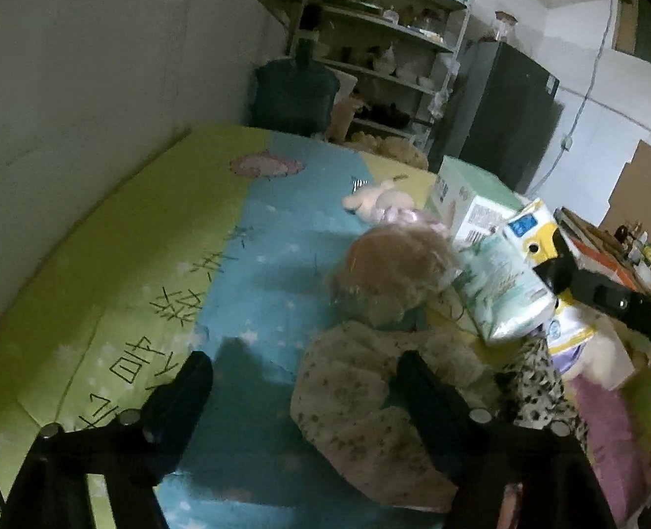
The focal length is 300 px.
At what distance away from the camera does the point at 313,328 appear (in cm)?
15.4

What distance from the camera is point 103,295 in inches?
5.20

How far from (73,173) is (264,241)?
15.8cm

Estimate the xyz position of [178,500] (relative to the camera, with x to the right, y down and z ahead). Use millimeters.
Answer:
(-52, 85, 74)

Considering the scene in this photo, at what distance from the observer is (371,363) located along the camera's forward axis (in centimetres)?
12.8

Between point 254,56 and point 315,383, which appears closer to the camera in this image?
point 315,383

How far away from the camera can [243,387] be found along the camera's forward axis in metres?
0.119

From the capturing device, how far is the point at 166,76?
0.259 metres

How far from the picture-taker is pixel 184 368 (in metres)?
0.092

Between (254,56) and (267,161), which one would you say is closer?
(267,161)

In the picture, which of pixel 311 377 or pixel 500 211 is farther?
pixel 500 211

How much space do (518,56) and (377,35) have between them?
3.111 feet

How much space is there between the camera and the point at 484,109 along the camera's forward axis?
1532mm

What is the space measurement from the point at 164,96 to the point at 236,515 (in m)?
0.378

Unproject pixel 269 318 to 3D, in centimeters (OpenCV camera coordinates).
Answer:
(-2.9, 2.8, 15.2)

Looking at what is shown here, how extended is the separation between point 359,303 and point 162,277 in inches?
4.34

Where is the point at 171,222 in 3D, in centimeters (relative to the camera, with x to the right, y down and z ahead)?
(-10.9, -3.1, 19.4)

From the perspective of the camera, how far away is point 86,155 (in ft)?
0.550

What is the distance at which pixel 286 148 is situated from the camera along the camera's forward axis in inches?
14.05

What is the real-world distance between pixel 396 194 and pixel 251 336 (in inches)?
5.29

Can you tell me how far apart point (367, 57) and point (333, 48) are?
0.255 metres

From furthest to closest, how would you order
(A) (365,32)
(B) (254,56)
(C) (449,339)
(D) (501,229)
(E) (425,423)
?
(A) (365,32) → (B) (254,56) → (D) (501,229) → (C) (449,339) → (E) (425,423)

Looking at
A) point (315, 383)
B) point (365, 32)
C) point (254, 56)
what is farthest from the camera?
point (365, 32)
